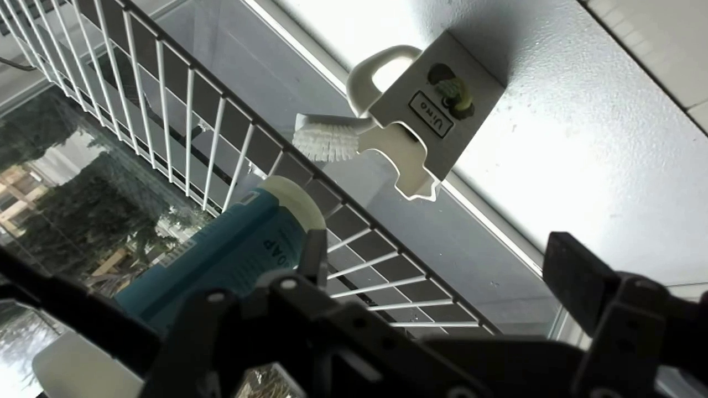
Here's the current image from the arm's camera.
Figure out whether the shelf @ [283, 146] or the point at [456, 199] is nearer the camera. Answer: The shelf @ [283, 146].
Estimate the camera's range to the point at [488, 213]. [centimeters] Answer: ~71.0cm.
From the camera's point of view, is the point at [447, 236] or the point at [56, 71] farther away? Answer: The point at [447, 236].
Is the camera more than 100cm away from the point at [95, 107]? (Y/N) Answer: N.
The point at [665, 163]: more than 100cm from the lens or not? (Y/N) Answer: N.
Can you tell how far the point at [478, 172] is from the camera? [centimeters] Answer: ~66.7cm.
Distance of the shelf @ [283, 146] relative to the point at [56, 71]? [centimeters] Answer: ~34.1cm.
